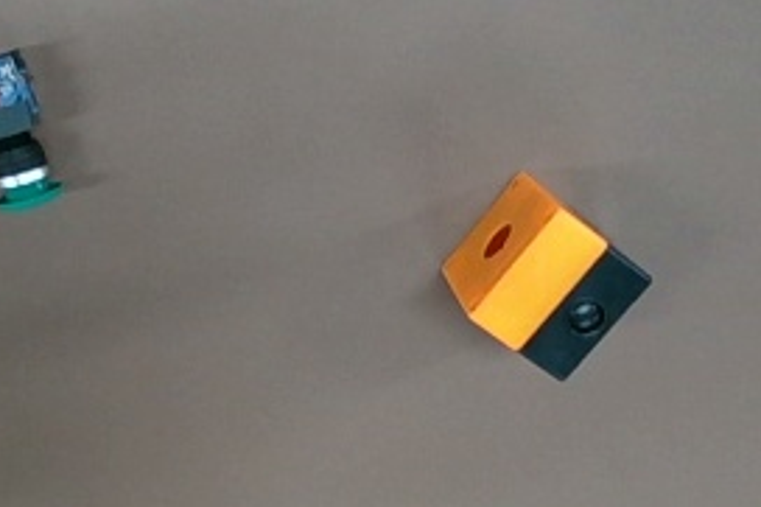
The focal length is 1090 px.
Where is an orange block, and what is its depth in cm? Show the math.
Position in the image: (527, 250)
Endpoints: (473, 317), (566, 208)
Span in the image = sqrt((566 - 473)^2 + (317 - 208)^2) = 143 px
Physical span: about 7.0 cm
Depth = focal length * physical span / span in the image = 1090 * 7.0 / 143 = 53.4 cm
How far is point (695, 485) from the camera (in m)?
0.682
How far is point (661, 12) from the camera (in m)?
0.570
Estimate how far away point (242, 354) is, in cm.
63.0
